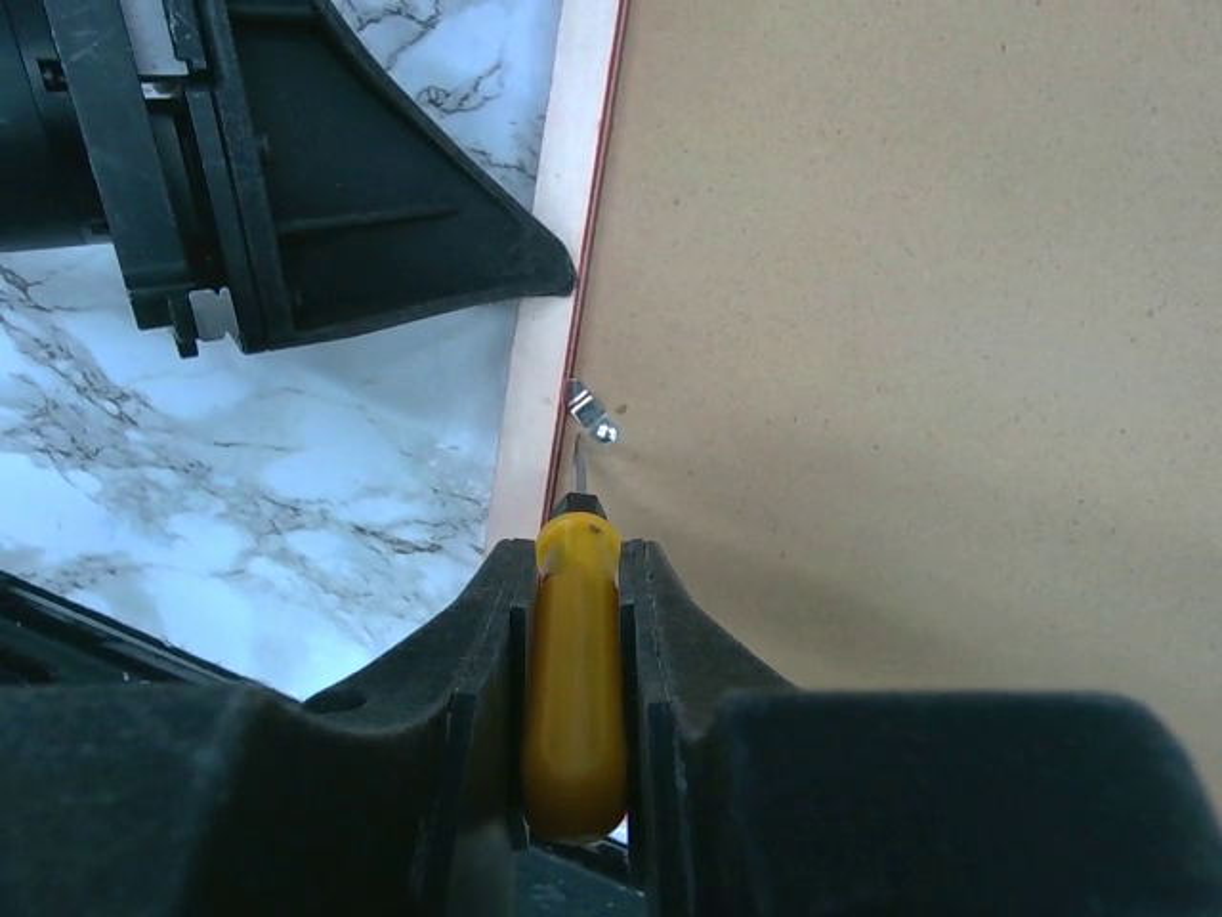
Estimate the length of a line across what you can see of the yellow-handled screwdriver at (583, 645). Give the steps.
True span ≈ 1.1 cm
Endpoints: (529, 645), (619, 645)
Apparent span = 619 − 529 = 90 px
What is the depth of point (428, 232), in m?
0.175
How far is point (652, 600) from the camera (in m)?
0.107
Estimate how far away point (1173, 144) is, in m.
0.193
